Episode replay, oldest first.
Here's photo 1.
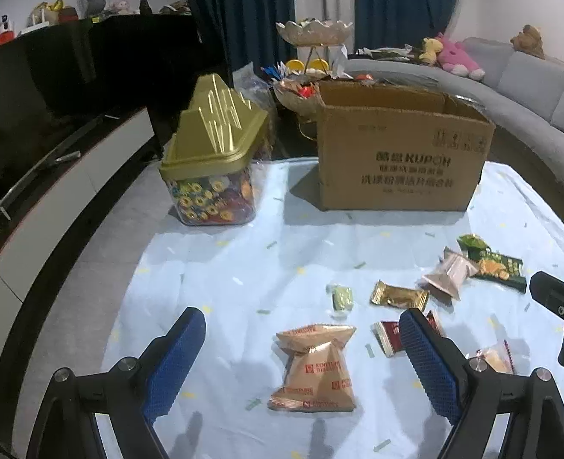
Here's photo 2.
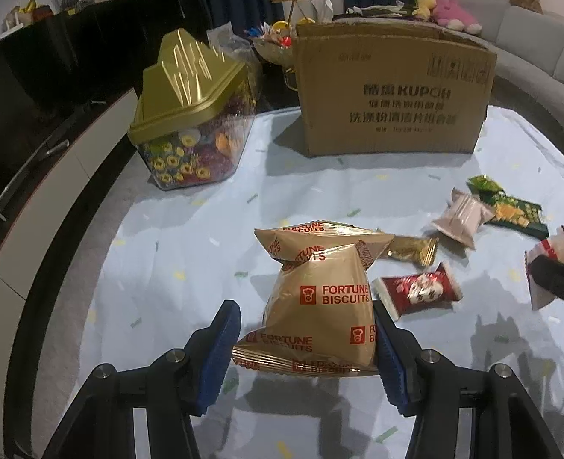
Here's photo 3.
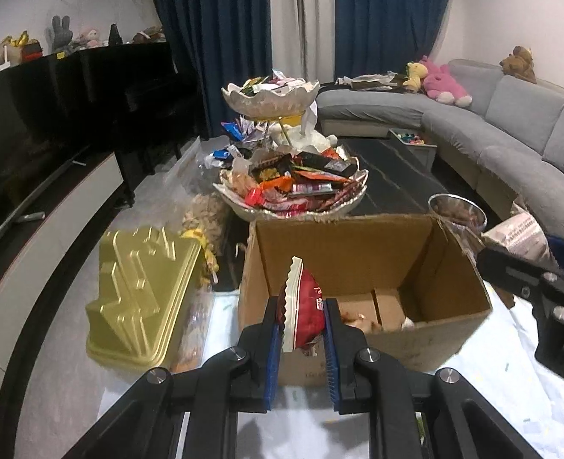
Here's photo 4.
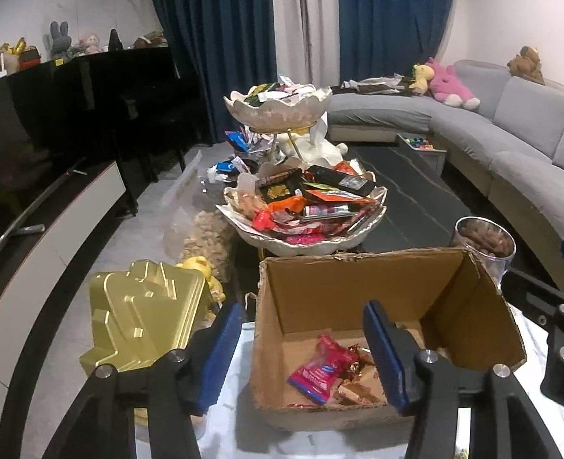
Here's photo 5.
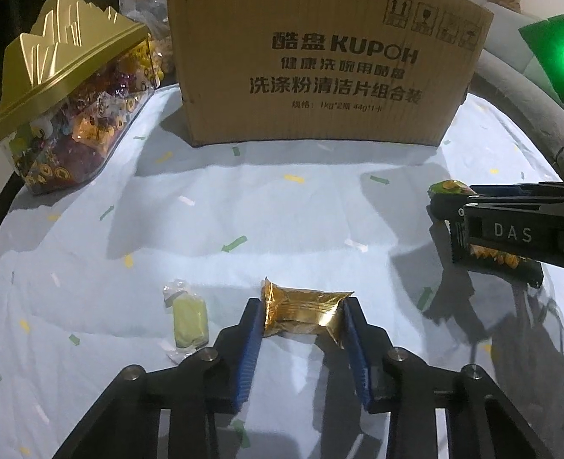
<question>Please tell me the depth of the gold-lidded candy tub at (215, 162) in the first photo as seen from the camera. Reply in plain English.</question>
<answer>Along the camera's viewing axis, the gold-lidded candy tub at (215, 162) in the first photo is 29.7cm out.</answer>
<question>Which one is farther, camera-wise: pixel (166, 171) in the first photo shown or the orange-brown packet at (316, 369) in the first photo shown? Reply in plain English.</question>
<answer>From the camera's viewpoint, the farther of pixel (166, 171) in the first photo shown and the orange-brown packet at (316, 369) in the first photo shown is pixel (166, 171) in the first photo shown.</answer>
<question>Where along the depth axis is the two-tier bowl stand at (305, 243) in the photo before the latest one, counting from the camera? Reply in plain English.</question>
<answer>Looking through the camera, the two-tier bowl stand at (305, 243) in the photo before the latest one is about 38.0cm away.</answer>
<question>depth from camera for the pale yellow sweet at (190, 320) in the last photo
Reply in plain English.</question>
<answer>As far as I can tell, the pale yellow sweet at (190, 320) in the last photo is 11.6cm from the camera.</answer>
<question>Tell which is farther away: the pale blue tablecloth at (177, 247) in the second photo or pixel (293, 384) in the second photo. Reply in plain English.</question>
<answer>Of the two, the pale blue tablecloth at (177, 247) in the second photo and pixel (293, 384) in the second photo, the farther is the pale blue tablecloth at (177, 247) in the second photo.</answer>
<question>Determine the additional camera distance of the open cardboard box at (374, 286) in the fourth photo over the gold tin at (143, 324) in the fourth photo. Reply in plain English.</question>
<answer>Compared with the gold tin at (143, 324) in the fourth photo, the open cardboard box at (374, 286) in the fourth photo is farther from the lens by 5.6cm.</answer>
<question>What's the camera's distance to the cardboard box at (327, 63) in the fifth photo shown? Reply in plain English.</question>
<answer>The cardboard box at (327, 63) in the fifth photo shown is at a depth of 15.3cm.</answer>
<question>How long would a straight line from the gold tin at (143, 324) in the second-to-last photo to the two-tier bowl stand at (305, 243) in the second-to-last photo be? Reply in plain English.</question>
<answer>The gold tin at (143, 324) in the second-to-last photo and the two-tier bowl stand at (305, 243) in the second-to-last photo sit about 24.5cm from each other.</answer>
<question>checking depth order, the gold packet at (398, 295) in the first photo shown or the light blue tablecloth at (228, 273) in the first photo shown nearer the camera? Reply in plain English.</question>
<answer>Comparing the gold packet at (398, 295) in the first photo shown and the light blue tablecloth at (228, 273) in the first photo shown, the smaller distance from the camera belongs to the gold packet.</answer>
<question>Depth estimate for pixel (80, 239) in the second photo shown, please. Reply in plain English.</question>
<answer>Relative to the camera, pixel (80, 239) in the second photo shown sits at a depth of 99.6cm.</answer>
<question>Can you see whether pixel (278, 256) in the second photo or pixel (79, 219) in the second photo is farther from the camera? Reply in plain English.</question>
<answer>Of the pair pixel (278, 256) in the second photo and pixel (79, 219) in the second photo, the one farther out is pixel (79, 219) in the second photo.</answer>
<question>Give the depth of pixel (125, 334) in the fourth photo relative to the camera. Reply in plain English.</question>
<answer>Pixel (125, 334) in the fourth photo sits 20.2cm from the camera.</answer>
